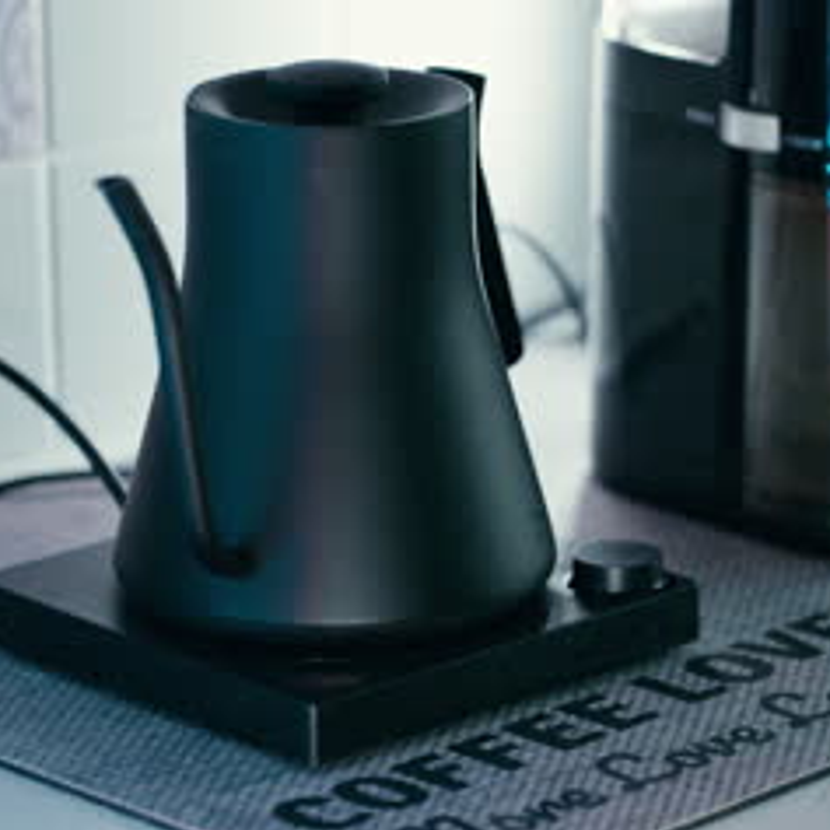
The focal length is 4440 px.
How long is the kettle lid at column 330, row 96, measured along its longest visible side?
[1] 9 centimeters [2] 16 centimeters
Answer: 1
